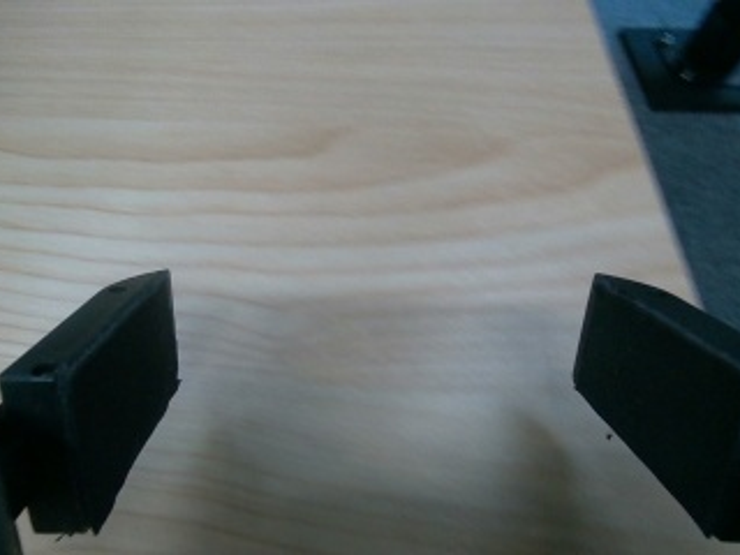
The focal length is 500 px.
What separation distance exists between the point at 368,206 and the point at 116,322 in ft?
0.282

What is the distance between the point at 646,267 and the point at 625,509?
0.204 ft

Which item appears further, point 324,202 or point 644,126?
point 644,126

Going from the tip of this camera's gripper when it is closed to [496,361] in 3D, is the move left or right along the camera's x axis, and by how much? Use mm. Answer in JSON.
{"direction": "right", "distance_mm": 30}

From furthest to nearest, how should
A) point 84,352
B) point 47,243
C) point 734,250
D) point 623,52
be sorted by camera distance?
1. point 623,52
2. point 734,250
3. point 47,243
4. point 84,352

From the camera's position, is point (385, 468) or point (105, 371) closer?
point (105, 371)

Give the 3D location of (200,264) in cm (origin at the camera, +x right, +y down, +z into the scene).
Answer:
(-4.5, -0.3, 13.0)

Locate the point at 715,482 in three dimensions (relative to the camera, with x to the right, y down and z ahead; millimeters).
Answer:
(46, 27, 71)

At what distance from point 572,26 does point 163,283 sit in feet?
0.607

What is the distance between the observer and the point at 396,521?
0.100 m

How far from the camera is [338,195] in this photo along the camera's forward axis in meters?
0.146

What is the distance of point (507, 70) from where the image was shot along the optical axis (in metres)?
0.180

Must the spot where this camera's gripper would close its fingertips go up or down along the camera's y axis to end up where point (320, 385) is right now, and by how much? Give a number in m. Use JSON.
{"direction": "down", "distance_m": 0.018}

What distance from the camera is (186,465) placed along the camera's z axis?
103 millimetres

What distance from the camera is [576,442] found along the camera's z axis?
0.110 m

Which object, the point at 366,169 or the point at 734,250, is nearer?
the point at 366,169

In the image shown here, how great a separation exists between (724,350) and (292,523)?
7.9cm

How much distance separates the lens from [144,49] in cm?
18.2

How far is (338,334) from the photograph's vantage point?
121mm

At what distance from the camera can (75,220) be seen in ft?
0.449

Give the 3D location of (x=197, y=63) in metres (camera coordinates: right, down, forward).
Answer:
(-0.063, -0.078, 0.178)

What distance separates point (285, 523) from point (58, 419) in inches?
2.17

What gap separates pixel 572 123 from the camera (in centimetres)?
16.6

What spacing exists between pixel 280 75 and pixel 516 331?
0.391 feet

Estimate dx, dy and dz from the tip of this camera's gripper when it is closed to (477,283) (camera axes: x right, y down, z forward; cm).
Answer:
(2.8, -0.5, 1.9)

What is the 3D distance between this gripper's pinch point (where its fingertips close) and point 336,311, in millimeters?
14

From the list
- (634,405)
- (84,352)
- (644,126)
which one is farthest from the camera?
(644,126)
